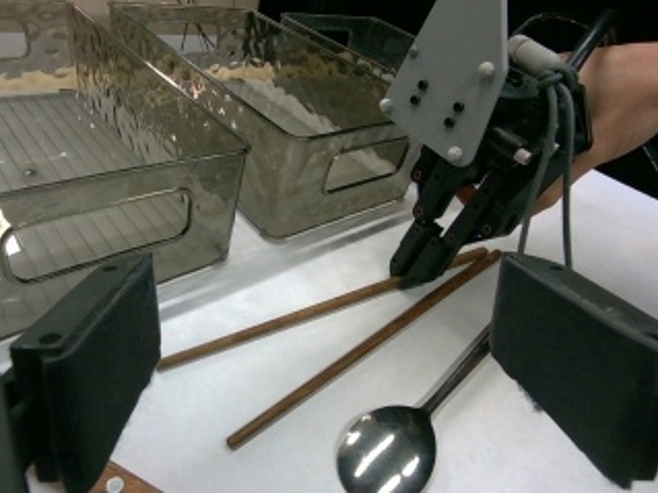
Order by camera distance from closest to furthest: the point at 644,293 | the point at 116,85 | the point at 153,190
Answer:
the point at 153,190, the point at 116,85, the point at 644,293

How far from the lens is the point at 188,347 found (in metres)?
0.214

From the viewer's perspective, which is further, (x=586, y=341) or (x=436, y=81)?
(x=436, y=81)

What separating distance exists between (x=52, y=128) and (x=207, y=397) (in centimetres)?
26.1

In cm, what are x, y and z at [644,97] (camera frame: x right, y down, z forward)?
(15.5, -7.4, 23.4)

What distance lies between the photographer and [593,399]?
2.82 inches

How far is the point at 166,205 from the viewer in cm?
28.6

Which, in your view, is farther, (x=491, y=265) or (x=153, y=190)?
(x=491, y=265)

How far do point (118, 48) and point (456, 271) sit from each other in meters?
0.283

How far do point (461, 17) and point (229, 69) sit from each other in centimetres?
36.5

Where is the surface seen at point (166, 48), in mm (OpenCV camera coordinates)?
(-118, -143, 313)

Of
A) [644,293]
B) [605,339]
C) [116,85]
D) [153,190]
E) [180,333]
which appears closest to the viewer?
[605,339]

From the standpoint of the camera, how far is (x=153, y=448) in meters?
0.172

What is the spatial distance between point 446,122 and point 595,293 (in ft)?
0.445

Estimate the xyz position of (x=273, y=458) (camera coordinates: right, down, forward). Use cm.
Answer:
(-2.3, 8.8, 18.3)

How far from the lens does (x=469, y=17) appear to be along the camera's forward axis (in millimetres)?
183

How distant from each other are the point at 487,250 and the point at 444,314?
0.091 metres

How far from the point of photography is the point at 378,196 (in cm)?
35.1

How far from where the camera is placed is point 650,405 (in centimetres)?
6.4

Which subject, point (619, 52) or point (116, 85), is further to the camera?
point (116, 85)

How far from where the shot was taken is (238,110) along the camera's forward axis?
27.1cm

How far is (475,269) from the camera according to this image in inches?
13.02

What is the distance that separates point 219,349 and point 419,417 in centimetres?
10.1
